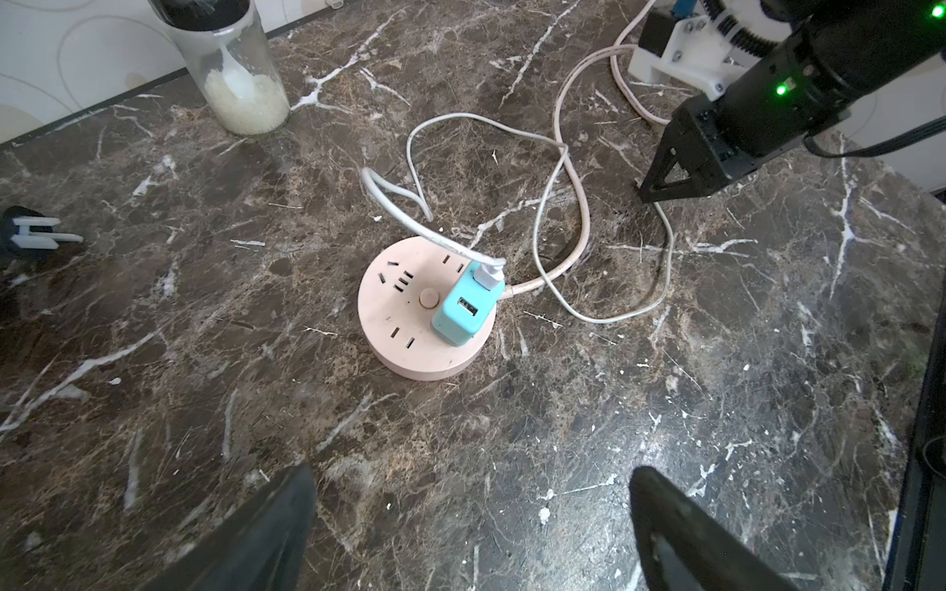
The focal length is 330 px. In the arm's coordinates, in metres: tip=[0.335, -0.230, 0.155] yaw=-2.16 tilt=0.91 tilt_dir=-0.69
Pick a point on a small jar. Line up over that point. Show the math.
Small jar: at (215, 29)
Where the gripper would land: (441, 467)
Gap right in the picture ≈ -0.173 m
Gap up in the picture ≈ 0.264 m
Picture right, in the arm's axes = (cos(yaw), sin(yaw)) = (cos(-2.16), sin(-2.16)) = (-0.556, -0.831)
Picture up, in the arm's axes = (-sin(yaw), cos(yaw)) = (0.831, -0.556)
Move = gap right × picture right + gap up × picture up = -0.173 × (-0.556, -0.831) + 0.264 × (0.831, -0.556) = (0.316, -0.003) m
New position = tip + move = (0.335, -0.230) + (0.316, -0.003) = (0.651, -0.233) m
Distance to move = √(0.316² + (-0.003)²) = 0.316 m
Lined up before the move (within 0.02 m)? 0.316 ≥ 0.02, so no
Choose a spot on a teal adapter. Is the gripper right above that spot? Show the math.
Teal adapter: at (461, 314)
Where the gripper would land: (441, 467)
Gap right in the picture ≈ 0.005 m
Gap up in the picture ≈ 0.075 m
Picture right, in the arm's axes = (cos(yaw), sin(yaw)) = (cos(-2.16), sin(-2.16)) = (-0.556, -0.831)
Picture up, in the arm's axes = (-sin(yaw), cos(yaw)) = (0.831, -0.556)
Move = gap right × picture right + gap up × picture up = 0.005 × (-0.556, -0.831) + 0.075 × (0.831, -0.556) = (0.060, -0.046) m
New position = tip + move = (0.335, -0.230) + (0.060, -0.046) = (0.395, -0.276) m
Distance to move = √(0.060² + (-0.046)²) = 0.076 m
Lined up (within 0.02 m)? 0.076 ≥ 0.02, so no
